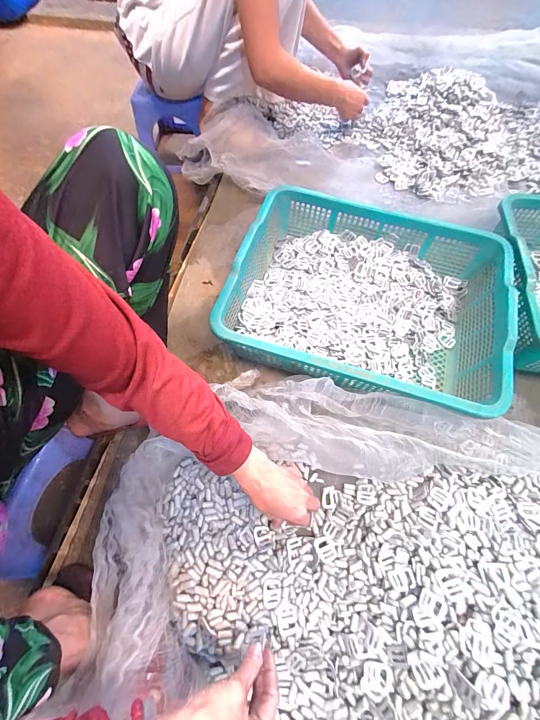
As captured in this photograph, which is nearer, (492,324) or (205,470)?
(205,470)

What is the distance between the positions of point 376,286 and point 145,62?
743mm

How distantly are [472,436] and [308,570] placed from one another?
34.8 cm

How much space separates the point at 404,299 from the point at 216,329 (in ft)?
1.272

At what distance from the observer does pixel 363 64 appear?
0.966 meters

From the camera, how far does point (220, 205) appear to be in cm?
81.1

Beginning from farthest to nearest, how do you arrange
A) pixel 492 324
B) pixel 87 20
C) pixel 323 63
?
pixel 87 20 > pixel 323 63 > pixel 492 324

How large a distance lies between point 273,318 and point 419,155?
2.318 feet

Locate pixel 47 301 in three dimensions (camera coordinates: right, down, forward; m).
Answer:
(-0.144, -0.038, 0.204)

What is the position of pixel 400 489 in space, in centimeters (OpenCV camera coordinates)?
(20.7, 20.5, 50.0)

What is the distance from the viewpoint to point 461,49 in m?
1.166

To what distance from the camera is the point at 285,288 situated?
0.636m

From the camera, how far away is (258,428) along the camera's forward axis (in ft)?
1.600

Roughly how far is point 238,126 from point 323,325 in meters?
0.624

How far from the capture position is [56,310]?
21.1 cm

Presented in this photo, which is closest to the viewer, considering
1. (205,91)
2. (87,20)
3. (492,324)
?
(492,324)

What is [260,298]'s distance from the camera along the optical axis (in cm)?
60.4

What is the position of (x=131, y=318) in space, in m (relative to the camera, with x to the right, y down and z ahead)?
(-0.126, -0.038, 0.288)

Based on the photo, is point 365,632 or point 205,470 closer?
point 365,632

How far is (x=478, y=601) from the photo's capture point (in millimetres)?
384

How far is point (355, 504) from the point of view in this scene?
1.647 ft

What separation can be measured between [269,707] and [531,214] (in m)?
0.966

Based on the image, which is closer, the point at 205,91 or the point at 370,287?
the point at 370,287
